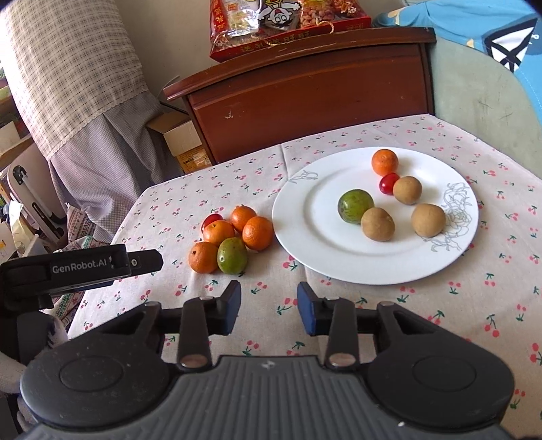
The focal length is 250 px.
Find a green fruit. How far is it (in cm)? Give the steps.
Pixel: (354, 202)
Edges: (342, 219), (366, 191)
Apparent span = √((366 − 342)² + (219 − 191)²) = 37 px
Physical span ≈ 3.2 cm
Distance = focal length × physical span / apparent span = 250 × 3.2 / 37 = 21.6 cm
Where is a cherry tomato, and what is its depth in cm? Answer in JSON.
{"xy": [388, 180], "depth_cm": 22.4}
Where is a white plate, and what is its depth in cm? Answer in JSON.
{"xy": [311, 229], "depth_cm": 22.3}
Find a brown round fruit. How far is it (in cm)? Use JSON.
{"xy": [377, 223], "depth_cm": 18.1}
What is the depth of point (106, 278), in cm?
13.1
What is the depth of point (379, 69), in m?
0.332
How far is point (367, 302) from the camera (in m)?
0.161
